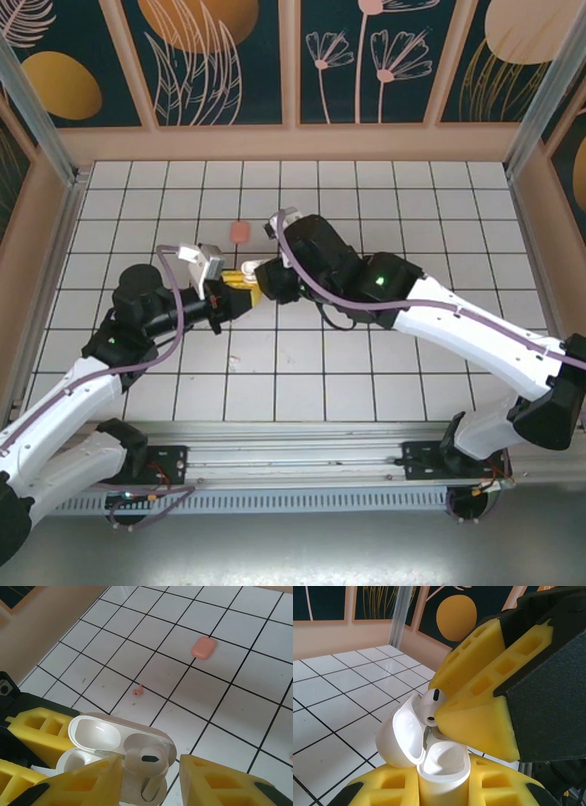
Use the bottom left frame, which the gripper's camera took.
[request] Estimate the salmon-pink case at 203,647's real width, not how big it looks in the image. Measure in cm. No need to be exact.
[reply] That'd be about 5 centimetres.
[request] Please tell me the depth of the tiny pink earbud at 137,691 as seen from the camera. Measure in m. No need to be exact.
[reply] 0.42 metres or so.
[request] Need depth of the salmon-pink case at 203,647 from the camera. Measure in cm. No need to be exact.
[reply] It's roughly 42 centimetres from the lens.
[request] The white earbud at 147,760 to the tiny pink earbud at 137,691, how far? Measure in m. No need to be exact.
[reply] Straight line: 0.34 metres.
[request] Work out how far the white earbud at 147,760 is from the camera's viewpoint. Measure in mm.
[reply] Its depth is about 93 millimetres.
